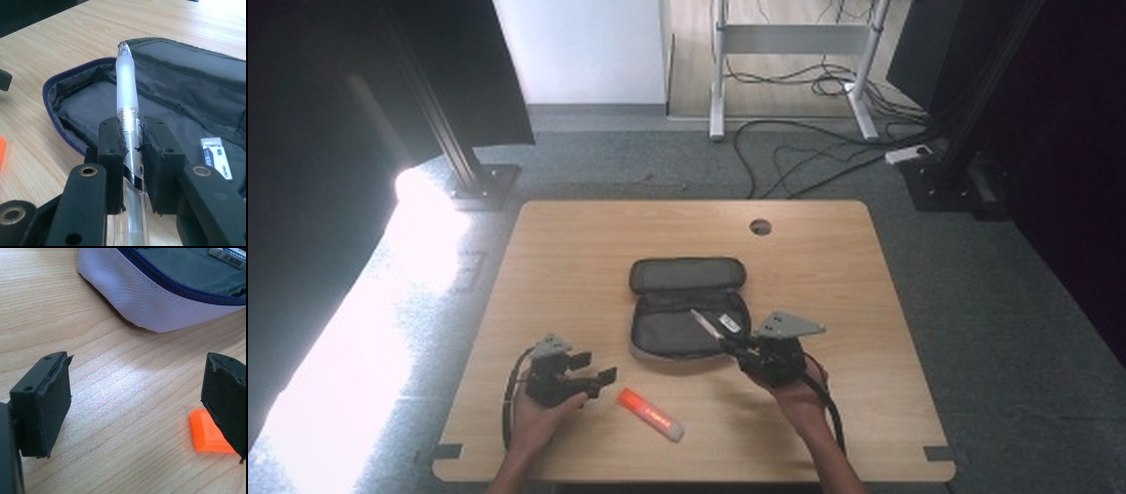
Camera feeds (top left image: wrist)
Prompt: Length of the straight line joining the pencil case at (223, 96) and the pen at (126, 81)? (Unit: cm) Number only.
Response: 15

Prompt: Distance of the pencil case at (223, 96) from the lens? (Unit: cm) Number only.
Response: 22

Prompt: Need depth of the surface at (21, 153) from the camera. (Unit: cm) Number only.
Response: 23

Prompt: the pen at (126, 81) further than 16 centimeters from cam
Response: nope

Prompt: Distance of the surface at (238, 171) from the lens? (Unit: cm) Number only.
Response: 19

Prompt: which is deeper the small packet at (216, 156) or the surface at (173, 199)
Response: small packet at (216, 156)

